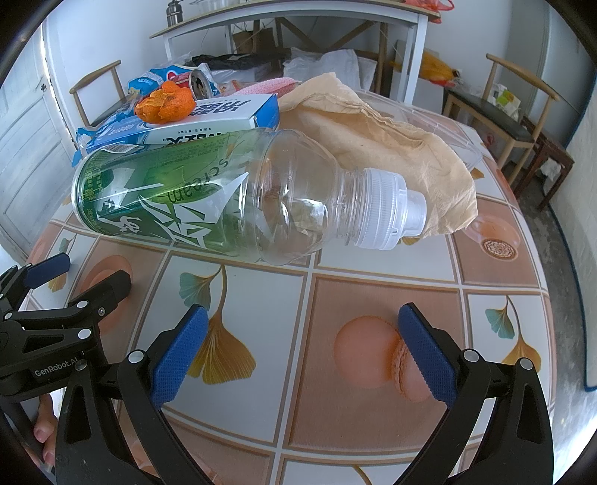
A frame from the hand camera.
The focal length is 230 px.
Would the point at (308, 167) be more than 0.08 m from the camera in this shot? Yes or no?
yes
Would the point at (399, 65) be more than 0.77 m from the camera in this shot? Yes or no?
yes
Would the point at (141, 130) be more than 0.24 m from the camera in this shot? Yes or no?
no
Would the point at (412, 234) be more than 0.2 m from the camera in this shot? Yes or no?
no
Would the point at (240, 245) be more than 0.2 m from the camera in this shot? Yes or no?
no
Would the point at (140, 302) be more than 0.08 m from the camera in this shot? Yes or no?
yes
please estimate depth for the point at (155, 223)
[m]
about 0.110 m
